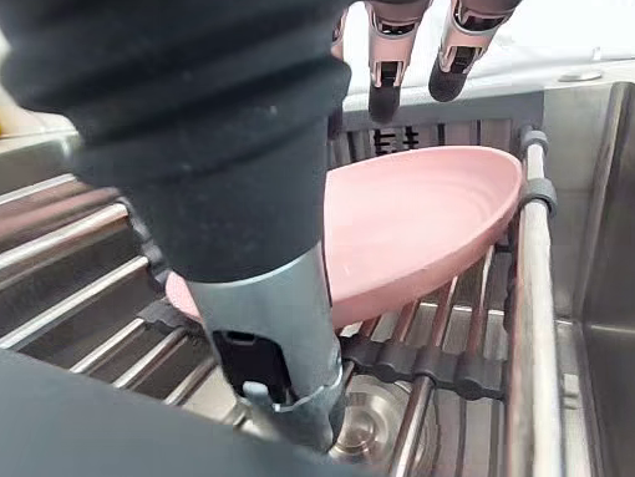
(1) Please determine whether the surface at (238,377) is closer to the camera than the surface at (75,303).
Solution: yep
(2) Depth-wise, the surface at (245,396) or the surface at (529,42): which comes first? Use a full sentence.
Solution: Looking at the surface at (245,396) and the surface at (529,42), what sits nearer the lens is the surface at (245,396).
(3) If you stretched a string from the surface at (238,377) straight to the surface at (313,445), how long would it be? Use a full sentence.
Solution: The surface at (313,445) lies at a distance from the surface at (238,377) of about 2.5 cm.
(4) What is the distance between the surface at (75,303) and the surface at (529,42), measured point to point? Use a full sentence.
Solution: The surface at (529,42) lies at a distance from the surface at (75,303) of about 44.6 cm.
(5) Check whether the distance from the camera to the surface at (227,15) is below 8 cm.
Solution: yep
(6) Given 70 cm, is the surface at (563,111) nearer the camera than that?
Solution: yep
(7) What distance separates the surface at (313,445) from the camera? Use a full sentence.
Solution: The camera depth at the surface at (313,445) is 8.4 cm.
